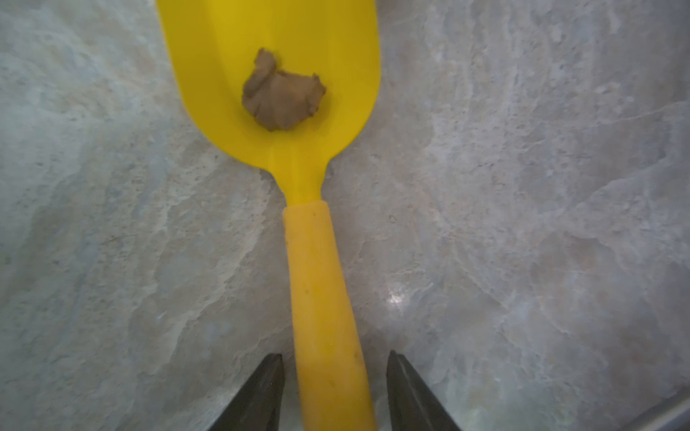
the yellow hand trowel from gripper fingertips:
4.4 inches
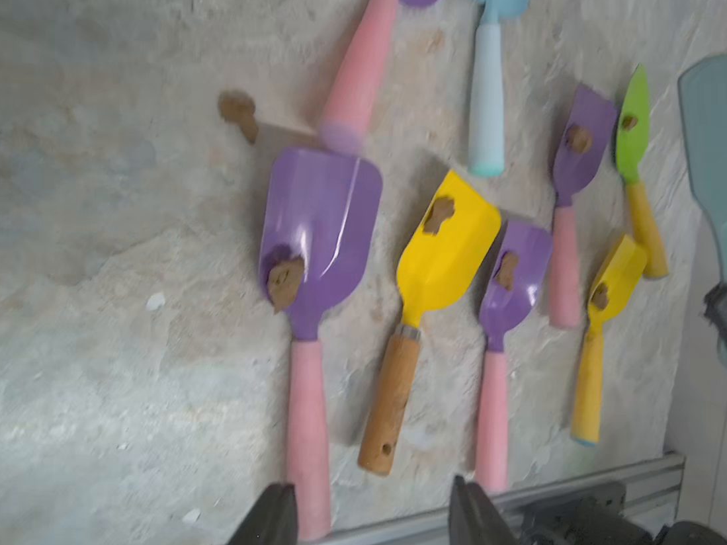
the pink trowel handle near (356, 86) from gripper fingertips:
7.9 inches
